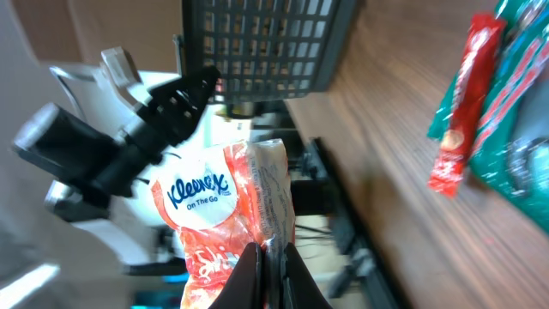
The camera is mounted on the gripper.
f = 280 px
The surface at (x=213, y=238) and the surface at (x=509, y=249): which is further from the camera?
Answer:
The surface at (x=509, y=249).
The surface at (x=52, y=261) and the surface at (x=339, y=221): which is further from the camera?
Answer:
The surface at (x=52, y=261).
The surface at (x=471, y=192) and the surface at (x=137, y=269): which is further from the camera?
Answer:
The surface at (x=137, y=269).
